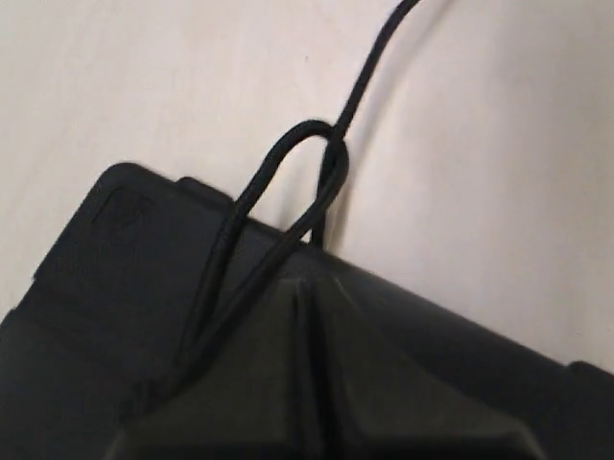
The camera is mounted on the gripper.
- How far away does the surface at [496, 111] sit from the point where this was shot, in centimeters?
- approximately 26.0 centimeters
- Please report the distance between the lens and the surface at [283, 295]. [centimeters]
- approximately 10.3 centimeters
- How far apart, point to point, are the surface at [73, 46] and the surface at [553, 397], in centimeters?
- approximately 32.6 centimeters
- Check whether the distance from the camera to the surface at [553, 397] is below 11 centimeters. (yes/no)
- no
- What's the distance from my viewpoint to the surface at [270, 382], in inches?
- approximately 2.7 inches
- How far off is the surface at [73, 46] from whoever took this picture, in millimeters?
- approximately 312 millimeters
